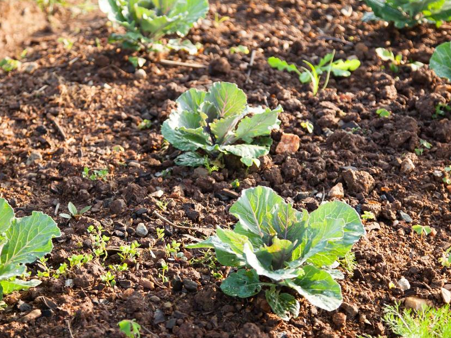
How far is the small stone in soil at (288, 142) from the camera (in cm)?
395.5
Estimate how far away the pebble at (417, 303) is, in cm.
324.6
